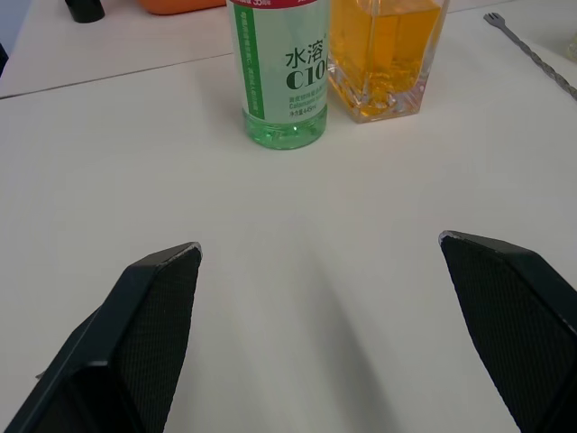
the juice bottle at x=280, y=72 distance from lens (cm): 20.8
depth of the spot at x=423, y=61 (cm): 24.2
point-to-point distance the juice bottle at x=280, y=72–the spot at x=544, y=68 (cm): 25.0
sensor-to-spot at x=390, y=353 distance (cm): 15.6
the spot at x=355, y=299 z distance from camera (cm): 17.5
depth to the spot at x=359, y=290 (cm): 17.8
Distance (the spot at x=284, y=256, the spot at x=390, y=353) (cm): 7.2
